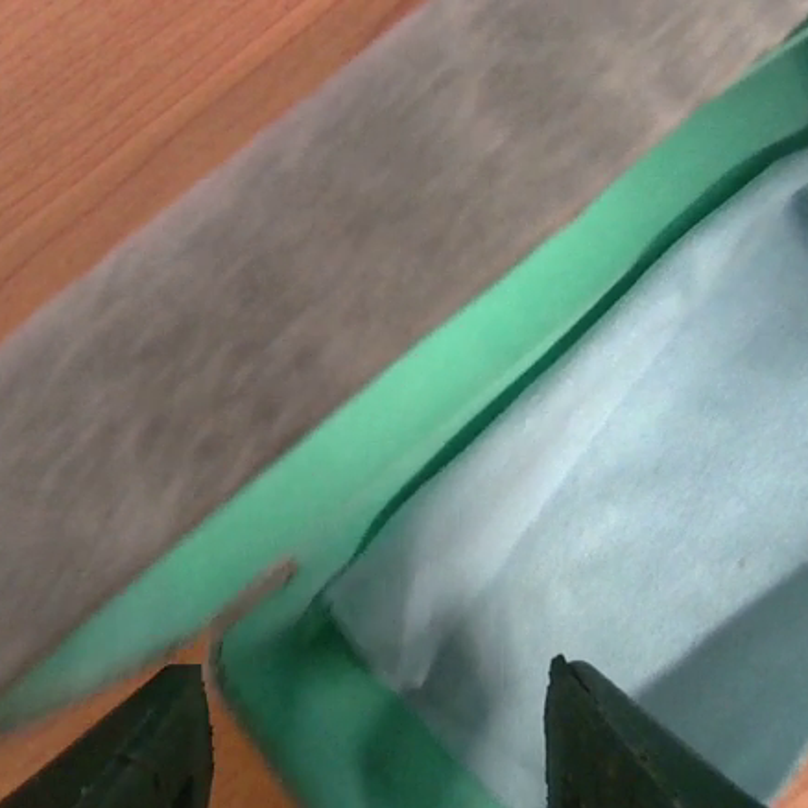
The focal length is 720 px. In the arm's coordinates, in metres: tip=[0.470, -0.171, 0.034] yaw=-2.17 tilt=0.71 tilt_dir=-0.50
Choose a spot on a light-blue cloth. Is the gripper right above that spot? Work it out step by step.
Light-blue cloth: pixel (705, 511)
Spot straight below the gripper: (383, 701)
Offset right in the picture ≈ 0.050 m
Offset up in the picture ≈ 0.028 m
Picture right, in the arm's axes = (cos(yaw), sin(yaw)) = (cos(-2.17), sin(-2.17)) = (-0.564, -0.826)
Picture up, in the arm's axes = (-sin(yaw), cos(yaw)) = (0.826, -0.564)
Move = offset right * picture right + offset up * picture up = 0.050 * (-0.564, -0.826) + 0.028 * (0.826, -0.564) = (-0.005, -0.057) m
New position = tip + move = (0.470, -0.171) + (-0.005, -0.057) = (0.465, -0.228) m
Length of the move = sqrt((-0.005)^2 + (-0.057)^2) = 0.057 m
Lined up (within 0.02 m)? 0.057 >= 0.02, so no
